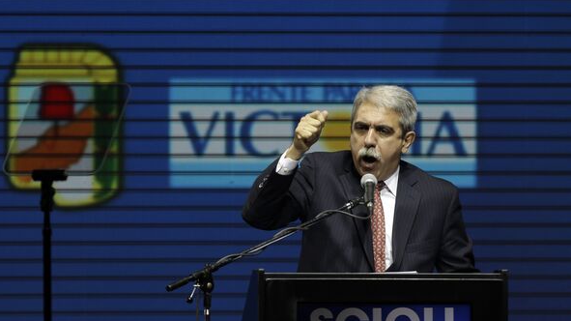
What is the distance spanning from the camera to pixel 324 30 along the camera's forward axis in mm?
18407

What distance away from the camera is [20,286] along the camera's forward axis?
1819cm

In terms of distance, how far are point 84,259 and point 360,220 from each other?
8271 mm

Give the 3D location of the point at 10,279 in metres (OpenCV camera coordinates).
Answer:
(-2.20, 0.95, 18.20)

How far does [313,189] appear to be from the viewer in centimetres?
1067

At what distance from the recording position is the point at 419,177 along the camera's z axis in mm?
10797

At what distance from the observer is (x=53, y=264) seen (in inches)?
717

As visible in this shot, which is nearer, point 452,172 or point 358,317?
point 358,317

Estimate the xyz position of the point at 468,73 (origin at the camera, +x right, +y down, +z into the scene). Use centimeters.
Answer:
(148, -70, 1850)

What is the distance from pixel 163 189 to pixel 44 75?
1.32m

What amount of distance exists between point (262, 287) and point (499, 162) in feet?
33.9

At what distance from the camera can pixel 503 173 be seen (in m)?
18.5

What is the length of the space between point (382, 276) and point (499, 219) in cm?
1021

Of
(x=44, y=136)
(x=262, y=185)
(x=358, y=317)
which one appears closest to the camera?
(x=358, y=317)

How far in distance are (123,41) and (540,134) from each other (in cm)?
347

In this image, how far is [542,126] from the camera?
18547mm

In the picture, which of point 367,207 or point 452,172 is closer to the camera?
point 367,207

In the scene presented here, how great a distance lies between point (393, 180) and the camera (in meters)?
10.8

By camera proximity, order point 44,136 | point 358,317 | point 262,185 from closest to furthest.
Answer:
point 358,317 < point 262,185 < point 44,136

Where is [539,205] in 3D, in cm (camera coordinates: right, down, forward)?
(206, 36, 1850)

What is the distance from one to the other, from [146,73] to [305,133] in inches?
359

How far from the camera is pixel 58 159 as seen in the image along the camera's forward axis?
17984 millimetres
